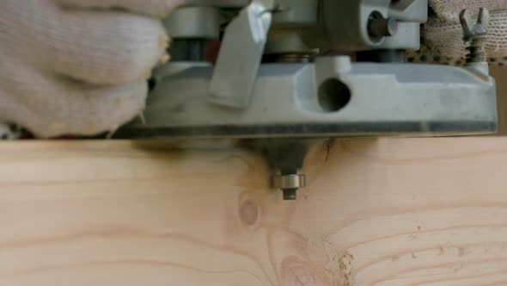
### Please tell me the depth of the metal screw at (475, 34) as seen from the camera.
52.7cm

